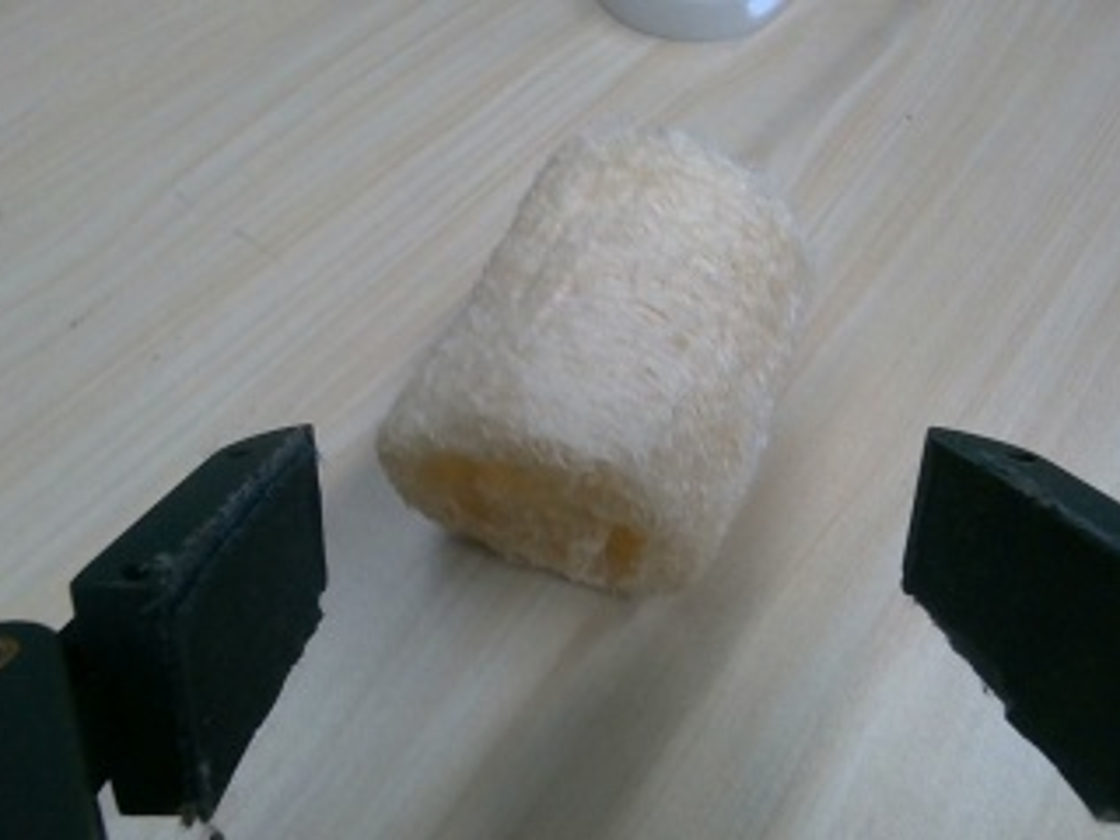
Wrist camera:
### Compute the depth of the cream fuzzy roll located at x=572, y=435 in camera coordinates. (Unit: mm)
Roughly 110 millimetres from the viewpoint.

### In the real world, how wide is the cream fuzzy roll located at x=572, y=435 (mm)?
The cream fuzzy roll located at x=572, y=435: about 58 millimetres.

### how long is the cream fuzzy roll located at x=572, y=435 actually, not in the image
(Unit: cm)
Roughly 8.6 centimetres.

